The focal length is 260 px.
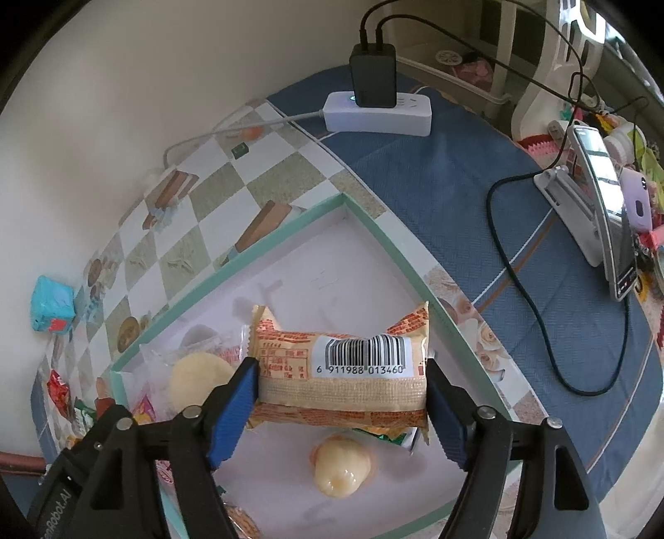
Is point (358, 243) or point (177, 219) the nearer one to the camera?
point (358, 243)

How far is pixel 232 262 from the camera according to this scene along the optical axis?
180mm

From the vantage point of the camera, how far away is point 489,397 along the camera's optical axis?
130 mm

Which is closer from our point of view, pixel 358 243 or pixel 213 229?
pixel 358 243

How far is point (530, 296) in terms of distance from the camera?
15.9 centimetres

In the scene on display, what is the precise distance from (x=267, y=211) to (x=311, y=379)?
0.174 metres

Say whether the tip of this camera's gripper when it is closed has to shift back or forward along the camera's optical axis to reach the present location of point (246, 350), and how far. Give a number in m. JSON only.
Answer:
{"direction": "forward", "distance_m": 0.052}

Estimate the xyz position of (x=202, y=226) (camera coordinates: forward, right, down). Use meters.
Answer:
(0.234, -0.140, -0.069)

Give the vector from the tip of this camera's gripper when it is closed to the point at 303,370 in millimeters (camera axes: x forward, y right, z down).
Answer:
(-31, -14, -5)

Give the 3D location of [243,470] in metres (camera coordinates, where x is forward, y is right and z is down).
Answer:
(0.157, -0.074, 0.142)

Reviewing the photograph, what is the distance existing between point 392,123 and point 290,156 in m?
0.112

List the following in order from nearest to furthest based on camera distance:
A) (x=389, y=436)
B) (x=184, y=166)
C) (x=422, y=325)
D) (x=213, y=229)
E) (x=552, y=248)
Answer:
(x=422, y=325) → (x=389, y=436) → (x=552, y=248) → (x=213, y=229) → (x=184, y=166)

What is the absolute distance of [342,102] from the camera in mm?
218

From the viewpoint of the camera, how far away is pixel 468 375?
0.147 metres

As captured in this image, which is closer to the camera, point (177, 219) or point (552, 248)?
point (552, 248)

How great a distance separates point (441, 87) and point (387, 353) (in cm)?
36.9

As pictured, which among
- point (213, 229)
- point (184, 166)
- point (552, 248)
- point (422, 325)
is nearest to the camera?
point (422, 325)

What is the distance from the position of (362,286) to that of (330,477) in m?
0.129

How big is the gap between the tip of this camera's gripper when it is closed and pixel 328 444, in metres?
0.067

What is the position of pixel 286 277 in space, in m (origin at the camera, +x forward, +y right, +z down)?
(0.197, -0.039, -0.011)

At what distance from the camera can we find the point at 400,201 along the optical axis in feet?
0.659

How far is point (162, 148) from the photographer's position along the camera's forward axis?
261 mm

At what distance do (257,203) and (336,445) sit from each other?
0.215m

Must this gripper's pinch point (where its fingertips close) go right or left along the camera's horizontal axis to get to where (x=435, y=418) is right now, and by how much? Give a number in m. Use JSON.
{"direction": "right", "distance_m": 0.036}

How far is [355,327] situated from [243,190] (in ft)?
0.589

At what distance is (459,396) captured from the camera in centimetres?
7.8

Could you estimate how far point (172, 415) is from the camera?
146 mm
